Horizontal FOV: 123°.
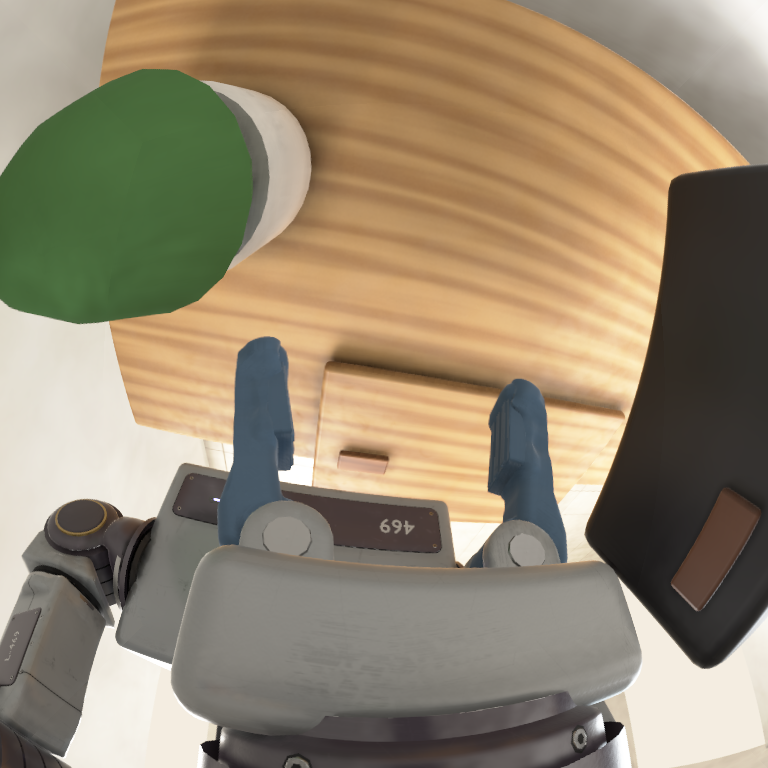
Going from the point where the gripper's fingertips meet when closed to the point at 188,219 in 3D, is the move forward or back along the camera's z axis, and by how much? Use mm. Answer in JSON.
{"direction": "forward", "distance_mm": 26}

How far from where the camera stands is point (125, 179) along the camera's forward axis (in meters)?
0.108

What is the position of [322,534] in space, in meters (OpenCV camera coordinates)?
(-0.012, 0.029, 0.063)

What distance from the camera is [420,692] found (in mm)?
32

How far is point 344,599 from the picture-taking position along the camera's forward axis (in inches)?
1.60

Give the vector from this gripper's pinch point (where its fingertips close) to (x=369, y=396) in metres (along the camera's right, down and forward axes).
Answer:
(-0.024, 0.018, 0.368)

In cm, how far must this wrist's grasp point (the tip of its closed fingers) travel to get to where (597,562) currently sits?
8.6

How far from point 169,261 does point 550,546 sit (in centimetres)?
19.9

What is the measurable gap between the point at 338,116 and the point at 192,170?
240 mm

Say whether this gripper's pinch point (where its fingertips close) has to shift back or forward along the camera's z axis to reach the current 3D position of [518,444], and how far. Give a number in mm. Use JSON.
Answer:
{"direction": "back", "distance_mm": 26}

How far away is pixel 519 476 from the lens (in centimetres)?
9.1

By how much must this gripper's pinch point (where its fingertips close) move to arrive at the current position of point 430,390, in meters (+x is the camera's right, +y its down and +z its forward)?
(0.060, 0.009, 0.363)

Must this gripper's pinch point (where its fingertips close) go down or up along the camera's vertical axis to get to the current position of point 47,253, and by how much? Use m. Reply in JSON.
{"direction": "up", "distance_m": 0.052}

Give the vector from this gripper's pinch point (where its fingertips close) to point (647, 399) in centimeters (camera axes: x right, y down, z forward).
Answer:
(20.0, 1.3, 10.1)

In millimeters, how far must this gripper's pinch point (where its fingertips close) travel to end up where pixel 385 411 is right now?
387

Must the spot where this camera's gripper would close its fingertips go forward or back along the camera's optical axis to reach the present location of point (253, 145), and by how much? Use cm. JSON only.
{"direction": "forward", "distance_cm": 8.8}

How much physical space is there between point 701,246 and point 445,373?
14.36 inches

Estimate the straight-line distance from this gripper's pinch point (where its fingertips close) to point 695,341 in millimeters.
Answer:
223

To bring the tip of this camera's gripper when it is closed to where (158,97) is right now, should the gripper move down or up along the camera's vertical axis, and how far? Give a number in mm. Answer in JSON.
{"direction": "up", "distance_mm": 146}

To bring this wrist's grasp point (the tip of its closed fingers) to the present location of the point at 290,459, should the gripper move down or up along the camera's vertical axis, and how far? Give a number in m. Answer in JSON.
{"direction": "down", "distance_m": 0.020}
